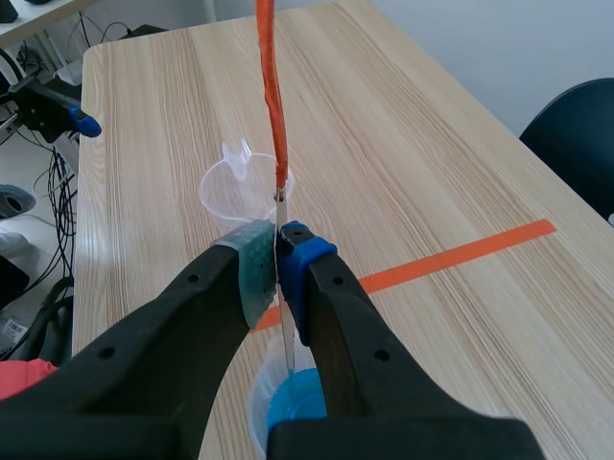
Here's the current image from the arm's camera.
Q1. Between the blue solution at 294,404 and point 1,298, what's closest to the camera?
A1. blue solution at 294,404

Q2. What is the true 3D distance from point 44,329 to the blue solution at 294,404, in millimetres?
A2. 511

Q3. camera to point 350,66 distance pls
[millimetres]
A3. 646

